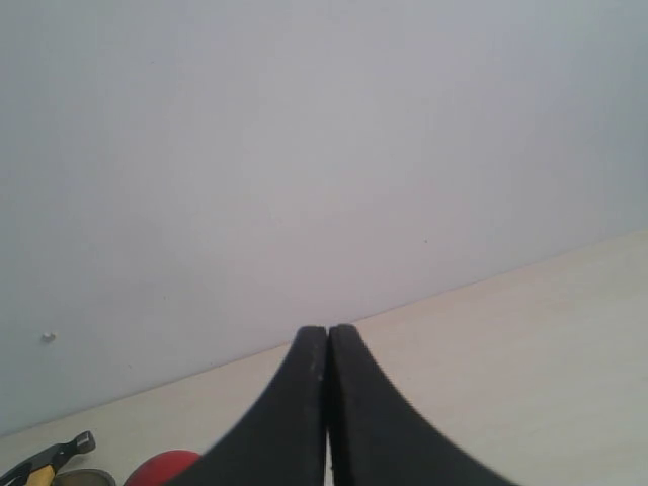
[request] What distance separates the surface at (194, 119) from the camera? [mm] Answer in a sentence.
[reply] The estimated depth of the surface at (194, 119) from the camera is 617 millimetres.
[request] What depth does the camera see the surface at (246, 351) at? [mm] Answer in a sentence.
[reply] The surface at (246, 351) is at a depth of 719 millimetres.
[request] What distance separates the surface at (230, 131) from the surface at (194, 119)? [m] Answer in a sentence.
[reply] In the real scene, the surface at (230, 131) and the surface at (194, 119) are separated by 0.045 metres, point to point.
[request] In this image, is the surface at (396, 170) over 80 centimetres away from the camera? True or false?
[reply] False
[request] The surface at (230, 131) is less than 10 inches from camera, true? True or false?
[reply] False
